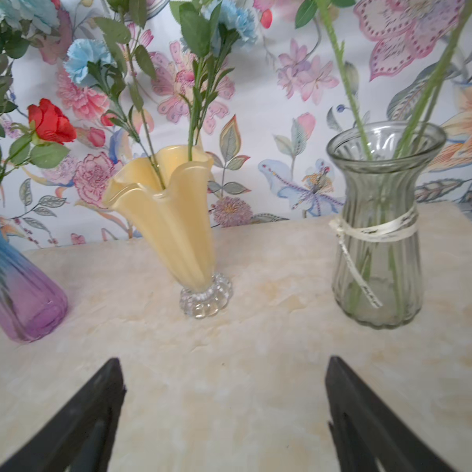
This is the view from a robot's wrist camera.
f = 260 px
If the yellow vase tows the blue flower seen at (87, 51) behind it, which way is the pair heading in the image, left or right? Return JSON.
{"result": "right"}
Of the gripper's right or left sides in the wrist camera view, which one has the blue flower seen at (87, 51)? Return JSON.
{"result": "left"}
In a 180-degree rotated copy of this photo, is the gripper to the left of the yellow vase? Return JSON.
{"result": "yes"}
